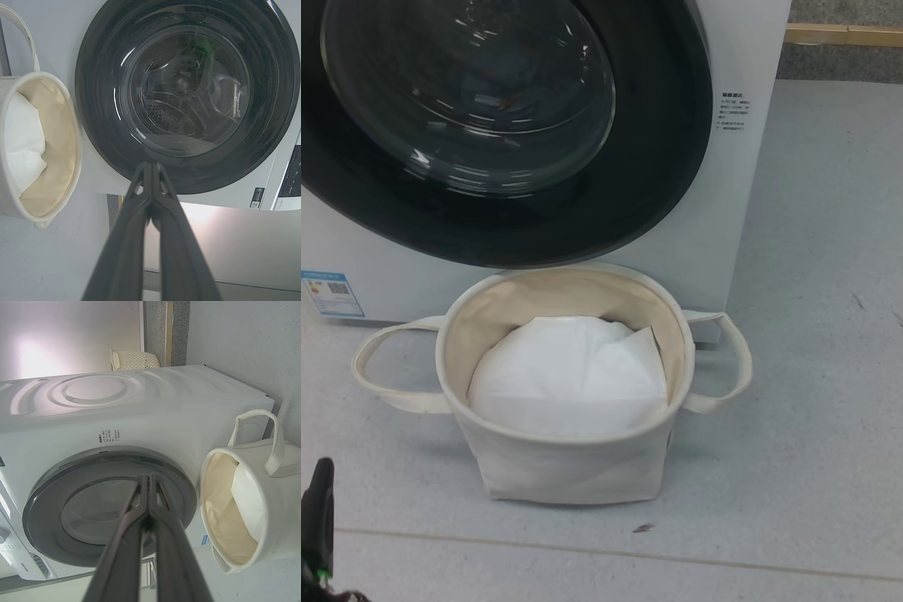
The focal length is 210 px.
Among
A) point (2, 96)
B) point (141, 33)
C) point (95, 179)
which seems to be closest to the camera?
point (2, 96)

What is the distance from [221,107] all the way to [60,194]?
1.438 ft

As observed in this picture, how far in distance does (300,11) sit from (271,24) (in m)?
0.07

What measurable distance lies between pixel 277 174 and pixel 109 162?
42.4cm

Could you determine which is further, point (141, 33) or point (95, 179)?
point (95, 179)

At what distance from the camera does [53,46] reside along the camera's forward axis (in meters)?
0.48

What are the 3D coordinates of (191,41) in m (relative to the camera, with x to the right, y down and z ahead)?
(0.091, -0.242, 0.445)

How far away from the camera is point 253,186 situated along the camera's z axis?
0.52 m

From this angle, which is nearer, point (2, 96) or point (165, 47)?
point (2, 96)

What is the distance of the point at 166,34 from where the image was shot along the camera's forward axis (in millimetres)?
441

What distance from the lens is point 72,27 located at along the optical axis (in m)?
0.46

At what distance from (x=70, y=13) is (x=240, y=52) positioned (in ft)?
1.25

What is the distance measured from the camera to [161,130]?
21.19 inches

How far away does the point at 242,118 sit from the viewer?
458 millimetres

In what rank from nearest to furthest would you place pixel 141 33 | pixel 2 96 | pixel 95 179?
pixel 2 96 < pixel 141 33 < pixel 95 179

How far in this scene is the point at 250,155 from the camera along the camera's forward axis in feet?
1.51

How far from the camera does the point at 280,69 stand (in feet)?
1.26

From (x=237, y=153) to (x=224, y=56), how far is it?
0.22 m

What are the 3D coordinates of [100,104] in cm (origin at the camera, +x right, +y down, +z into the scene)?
(-11.7, -10.6, 48.5)

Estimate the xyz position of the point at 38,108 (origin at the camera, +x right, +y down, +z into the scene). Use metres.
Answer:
(-0.267, -0.101, 0.493)

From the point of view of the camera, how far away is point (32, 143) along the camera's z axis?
0.50 meters

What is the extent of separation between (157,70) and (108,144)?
220 mm
